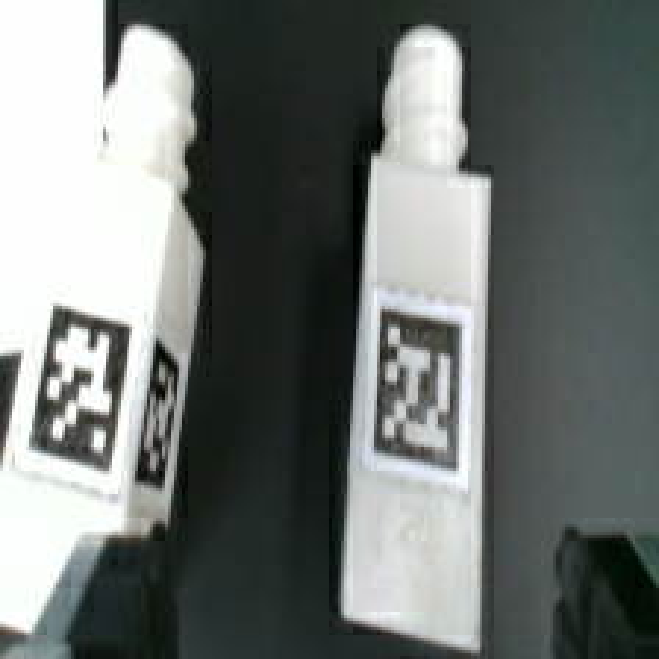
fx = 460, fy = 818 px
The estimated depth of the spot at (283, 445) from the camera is 0.136 m.
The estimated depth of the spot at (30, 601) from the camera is 0.100 m.
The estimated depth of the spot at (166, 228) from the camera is 0.113 m.
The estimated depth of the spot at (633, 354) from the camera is 0.141 m.
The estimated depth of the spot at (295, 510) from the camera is 0.133 m.
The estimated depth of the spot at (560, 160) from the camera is 0.150 m.
